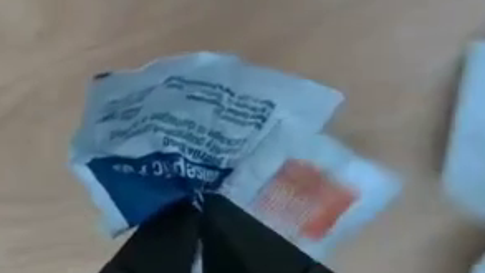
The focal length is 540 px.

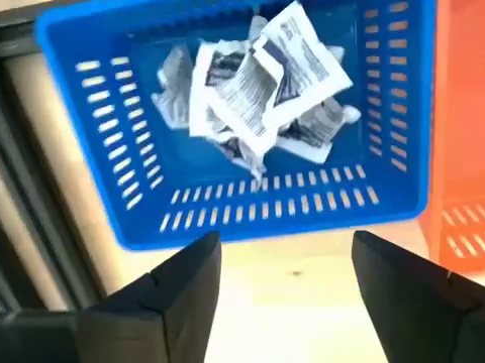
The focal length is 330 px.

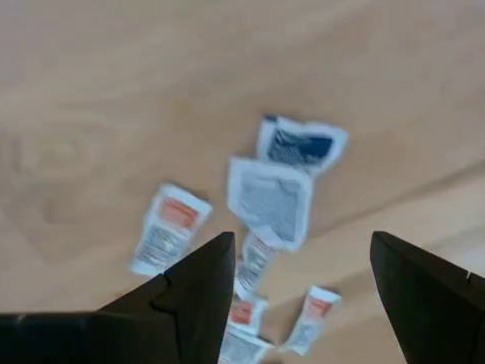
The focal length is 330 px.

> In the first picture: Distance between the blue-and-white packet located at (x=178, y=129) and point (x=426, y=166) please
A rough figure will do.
Around 5 cm.
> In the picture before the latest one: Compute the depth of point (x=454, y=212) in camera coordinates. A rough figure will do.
Around 19 cm.
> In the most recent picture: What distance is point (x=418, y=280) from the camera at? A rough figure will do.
Around 7 cm.
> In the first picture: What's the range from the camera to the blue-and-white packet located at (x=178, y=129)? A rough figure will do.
Around 10 cm.
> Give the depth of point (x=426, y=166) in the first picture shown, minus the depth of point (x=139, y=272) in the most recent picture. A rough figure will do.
-9 cm.
